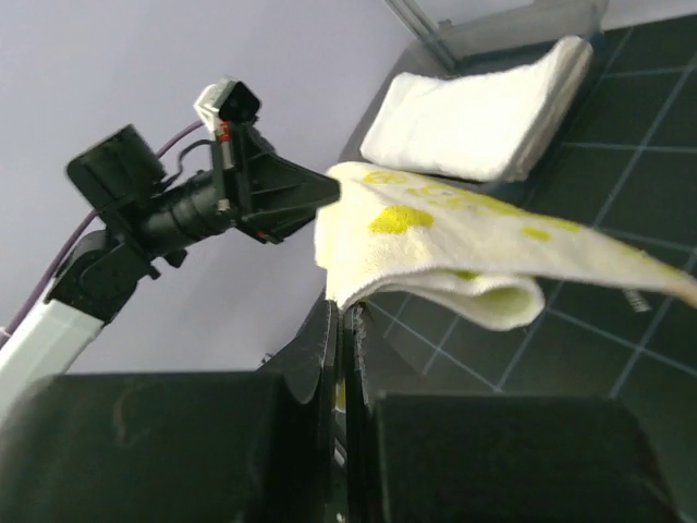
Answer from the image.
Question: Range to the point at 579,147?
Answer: About 0.545 meters.

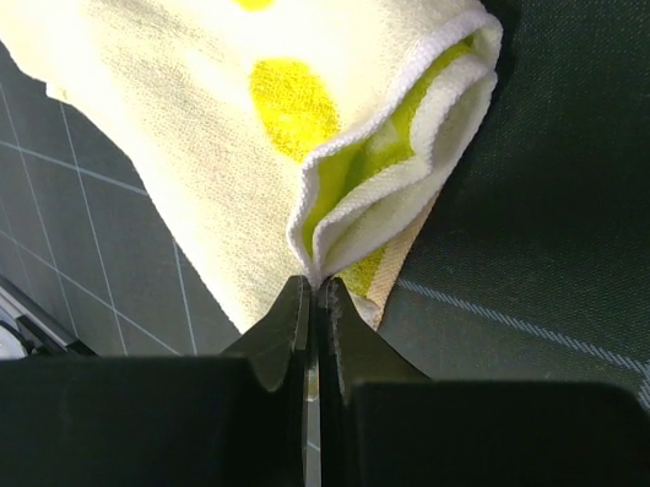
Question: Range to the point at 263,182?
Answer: About 0.158 meters.

